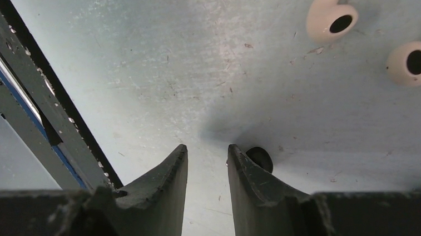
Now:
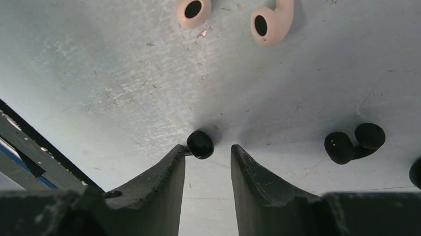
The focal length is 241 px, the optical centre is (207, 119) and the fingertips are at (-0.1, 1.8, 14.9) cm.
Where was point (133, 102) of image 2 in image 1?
[197, 100]
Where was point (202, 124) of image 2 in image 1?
[267, 142]
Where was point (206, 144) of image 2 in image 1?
[262, 161]
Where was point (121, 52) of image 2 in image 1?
[209, 45]
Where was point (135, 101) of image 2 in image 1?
[200, 100]
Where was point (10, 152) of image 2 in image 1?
[32, 113]
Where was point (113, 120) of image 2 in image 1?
[164, 112]
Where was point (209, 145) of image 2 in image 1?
[267, 164]
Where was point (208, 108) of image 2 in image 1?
[283, 128]
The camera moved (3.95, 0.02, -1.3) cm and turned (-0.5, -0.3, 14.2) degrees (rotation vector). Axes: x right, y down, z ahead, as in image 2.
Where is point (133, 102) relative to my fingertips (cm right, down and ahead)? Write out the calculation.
In image 1: (197, 100)
Lens distortion: small
Without the rotation = (197, 100) rotated by (0.5, 0.3, -14.2) degrees = (194, 101)
Disparity in x = 194 - 133 = 61 px
Pixels from centre = 194 - 207 = -13 px
Depth = (focal length * move right - pixels from centre * move ahead) / disparity = (241 * 3.95 - (-13) * (-1.3)) / 61 = (951.95 - 16.9) / 61 = 935.05 / 61 = 15.3 cm
Right of the camera = (x - centre x) * depth / focal length = (133 - 207) * 15.3 / 241 = -4.7 cm
Down from the camera = (y - centre y) * depth / focal length = (102 - 119) * 15.3 / 241 = -1.1 cm
Offset = (right, down, depth) - fingertips = (-4.7, -1.1, 15.3) - (-0.1, 1.8, 14.9) = (-4.6, -2.9, 0.4) cm
Is that point where the fingertips would close? no
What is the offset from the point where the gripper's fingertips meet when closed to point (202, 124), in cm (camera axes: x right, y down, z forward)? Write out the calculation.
In image 1: (267, 142)
Lens distortion: small
Without the rotation = (267, 142) rotated by (0.5, 0.3, -14.2) degrees = (272, 124)
Disparity in x = 272 - 202 = 70 px
Pixels from centre = 272 - 207 = 65 px
Depth = (focal length * move right - pixels from centre * move ahead) / disparity = (241 * 3.95 - 65 * (-1.3)) / 70 = (951.95 - (-84.5)) / 70 = 1036.45 / 70 = 14.8 cm
Right of the camera = (x - centre x) * depth / focal length = (202 - 207) * 14.8 / 241 = -0.3 cm
Down from the camera = (y - centre y) * depth / focal length = (124 - 119) * 14.8 / 241 = 0.3 cm
Offset = (right, down, depth) - fingertips = (-0.3, 0.3, 14.8) - (-0.1, 1.8, 14.9) = (-0.2, -1.5, -0.1) cm
Is that point where the fingertips would close? maybe
